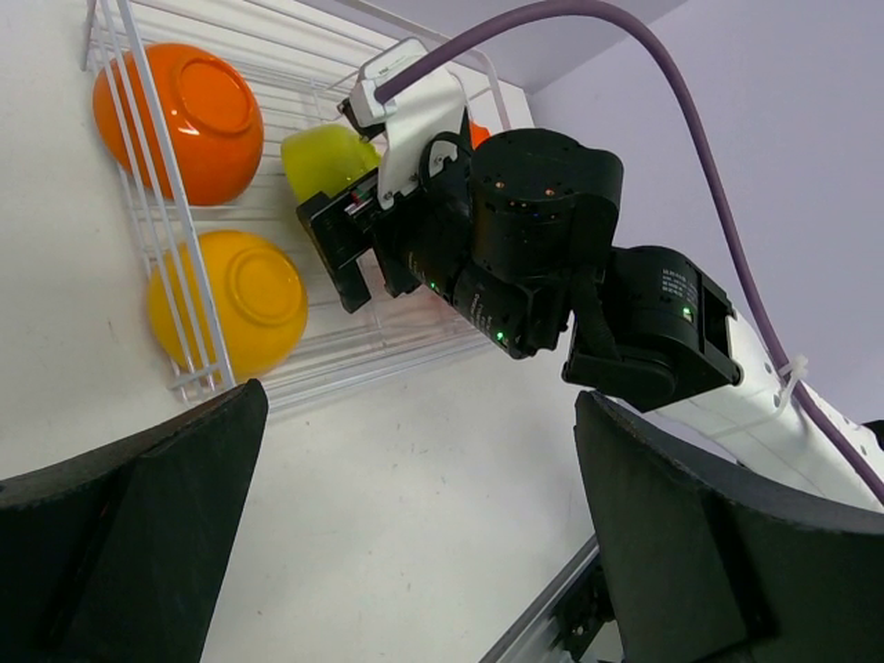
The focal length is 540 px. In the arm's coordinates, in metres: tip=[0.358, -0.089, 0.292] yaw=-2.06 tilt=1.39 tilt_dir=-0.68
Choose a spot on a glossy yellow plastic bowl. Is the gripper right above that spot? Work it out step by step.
Glossy yellow plastic bowl: pixel (326, 158)
Spot straight below the gripper: (95, 489)
Offset right in the image ~ 0.067 m
Offset up in the image ~ 0.241 m
Image right, in the arm's axes = (cos(yaw), sin(yaw)) = (cos(-2.06), sin(-2.06)) = (-0.470, -0.883)
Image up, in the arm's axes = (-sin(yaw), cos(yaw)) = (0.883, -0.470)
Move = offset right * image right + offset up * image up = 0.067 * (-0.470, -0.883) + 0.241 * (0.883, -0.470) = (0.181, -0.172) m
New position = tip + move = (0.358, -0.089) + (0.181, -0.172) = (0.539, -0.261) m
Length of the move = sqrt(0.181**2 + (-0.172)**2) = 0.250 m
Lined up (within 0.02 m)? 0.250 >= 0.02, so no
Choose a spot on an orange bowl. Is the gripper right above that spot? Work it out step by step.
Orange bowl: pixel (210, 107)
Spot straight below the gripper: (95, 489)
Offset right in the image ~ -0.015 m (as if seen from straight overhead; perspective puts the point's pixel right of the landing spot)
Offset up in the image ~ 0.243 m
Image right, in the arm's axes = (cos(yaw), sin(yaw)) = (cos(-2.06), sin(-2.06)) = (-0.470, -0.883)
Image up, in the arm's axes = (-sin(yaw), cos(yaw)) = (0.883, -0.470)
Move = offset right * image right + offset up * image up = -0.015 * (-0.470, -0.883) + 0.243 * (0.883, -0.470) = (0.222, -0.101) m
New position = tip + move = (0.358, -0.089) + (0.222, -0.101) = (0.580, -0.190) m
Length of the move = sqrt(0.222**2 + (-0.101)**2) = 0.244 m
Lined up (within 0.02 m)? 0.244 >= 0.02, so no
